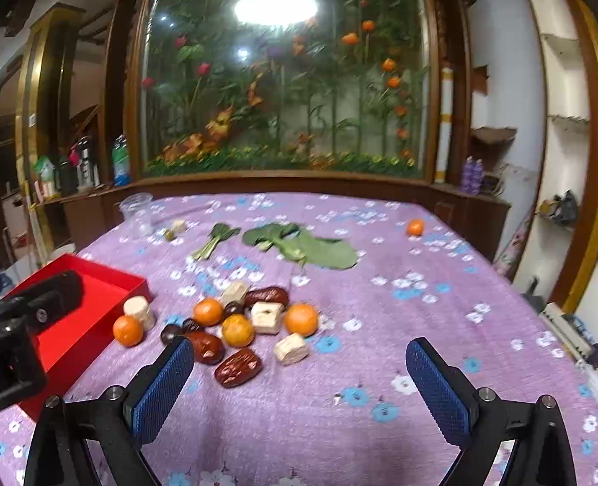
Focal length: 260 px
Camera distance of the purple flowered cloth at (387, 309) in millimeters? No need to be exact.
297 mm
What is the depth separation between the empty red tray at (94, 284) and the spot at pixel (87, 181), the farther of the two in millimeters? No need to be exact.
1016 mm
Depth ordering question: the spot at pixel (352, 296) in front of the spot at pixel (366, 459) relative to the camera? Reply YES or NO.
NO
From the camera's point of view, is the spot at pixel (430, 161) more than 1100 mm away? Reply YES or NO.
YES
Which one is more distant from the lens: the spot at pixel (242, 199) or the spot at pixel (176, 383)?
the spot at pixel (242, 199)
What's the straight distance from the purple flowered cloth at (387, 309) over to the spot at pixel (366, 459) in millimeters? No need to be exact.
192 mm
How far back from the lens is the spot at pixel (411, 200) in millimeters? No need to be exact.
1407 mm
